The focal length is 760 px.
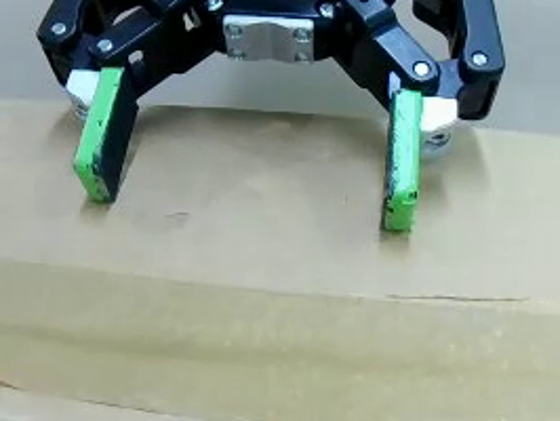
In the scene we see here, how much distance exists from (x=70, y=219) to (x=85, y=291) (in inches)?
1.33

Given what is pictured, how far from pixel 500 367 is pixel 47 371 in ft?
0.38

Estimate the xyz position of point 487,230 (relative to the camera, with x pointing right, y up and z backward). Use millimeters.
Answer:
(65, -6, -233)

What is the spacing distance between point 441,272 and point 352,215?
0.04 meters

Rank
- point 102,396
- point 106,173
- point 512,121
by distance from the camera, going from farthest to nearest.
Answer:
point 512,121
point 106,173
point 102,396

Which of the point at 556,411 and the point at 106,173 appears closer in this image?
the point at 556,411

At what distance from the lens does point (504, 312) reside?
204mm

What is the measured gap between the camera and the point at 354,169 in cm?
25.6

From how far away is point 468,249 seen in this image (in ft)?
0.74

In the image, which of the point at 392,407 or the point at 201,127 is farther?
the point at 201,127

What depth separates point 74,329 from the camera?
0.635 feet

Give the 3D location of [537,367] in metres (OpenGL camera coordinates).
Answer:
(0.068, -0.040, -0.189)

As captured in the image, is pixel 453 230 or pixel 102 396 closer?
pixel 102 396

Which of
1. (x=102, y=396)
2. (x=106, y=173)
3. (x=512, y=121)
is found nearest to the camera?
(x=102, y=396)

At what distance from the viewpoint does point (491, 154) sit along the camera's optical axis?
0.27 meters

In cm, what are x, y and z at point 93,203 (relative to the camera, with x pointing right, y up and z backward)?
(-5.9, 0.3, -23.7)

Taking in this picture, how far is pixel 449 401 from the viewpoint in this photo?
0.18 meters

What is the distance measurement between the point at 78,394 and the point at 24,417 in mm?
15

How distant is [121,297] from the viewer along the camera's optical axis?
20.4 cm

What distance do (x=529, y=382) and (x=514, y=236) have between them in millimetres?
59

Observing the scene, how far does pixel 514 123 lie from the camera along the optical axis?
1.566 feet

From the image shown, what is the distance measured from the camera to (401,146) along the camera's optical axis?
0.22m

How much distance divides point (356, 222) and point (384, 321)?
0.139 feet
